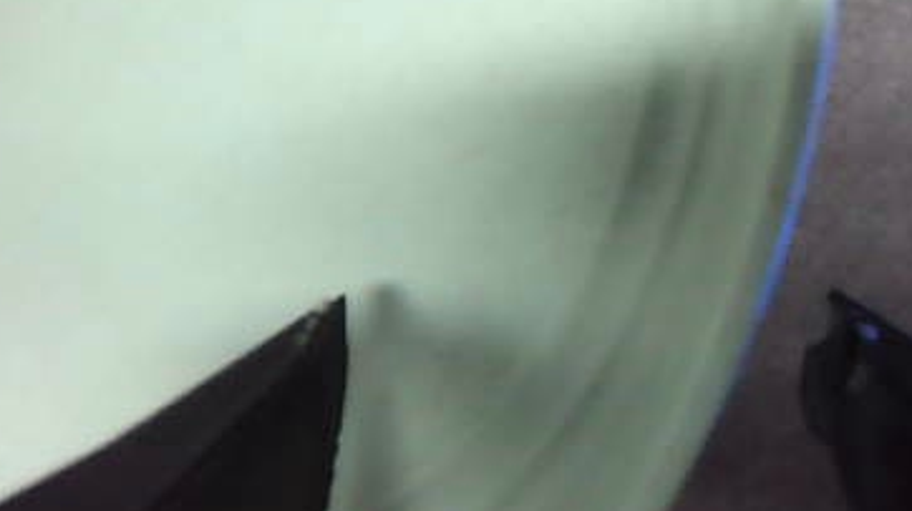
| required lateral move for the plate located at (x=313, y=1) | Left |
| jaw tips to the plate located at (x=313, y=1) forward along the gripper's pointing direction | 4.6cm |
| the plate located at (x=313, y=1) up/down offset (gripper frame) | 2.8cm up |
